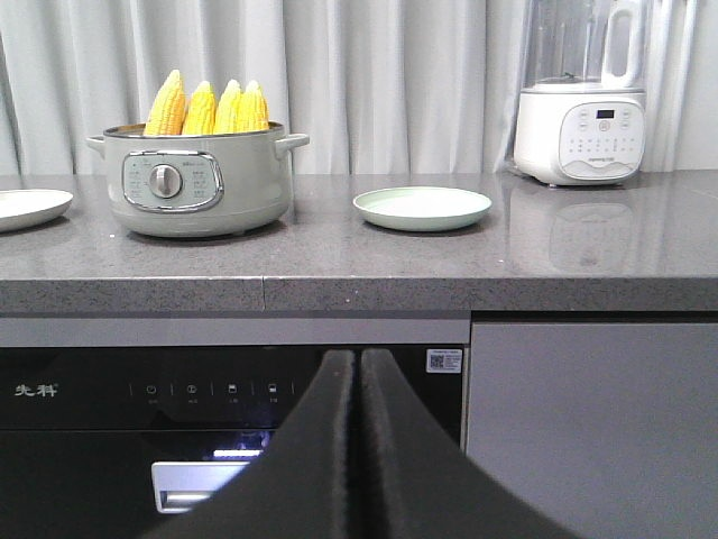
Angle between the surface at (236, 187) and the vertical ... 4°
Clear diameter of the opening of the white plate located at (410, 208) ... 7.1 in
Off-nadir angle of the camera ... 70°
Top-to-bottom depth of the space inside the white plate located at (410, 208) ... 0.9 in
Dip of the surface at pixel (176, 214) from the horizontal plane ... 77°
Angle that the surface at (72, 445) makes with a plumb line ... 0°
